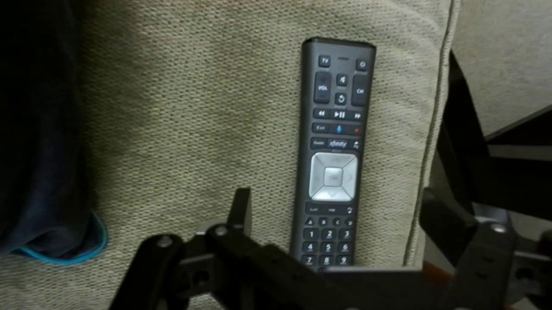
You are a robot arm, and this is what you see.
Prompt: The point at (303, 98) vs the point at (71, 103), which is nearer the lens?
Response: point at (71, 103)

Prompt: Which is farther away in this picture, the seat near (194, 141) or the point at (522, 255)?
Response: seat near (194, 141)

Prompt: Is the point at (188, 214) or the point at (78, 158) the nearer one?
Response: point at (78, 158)

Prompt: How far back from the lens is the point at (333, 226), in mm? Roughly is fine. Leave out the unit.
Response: 223

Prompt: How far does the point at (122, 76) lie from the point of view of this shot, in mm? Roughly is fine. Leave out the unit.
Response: 211

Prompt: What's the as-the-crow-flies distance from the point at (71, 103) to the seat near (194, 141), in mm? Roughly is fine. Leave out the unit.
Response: 78

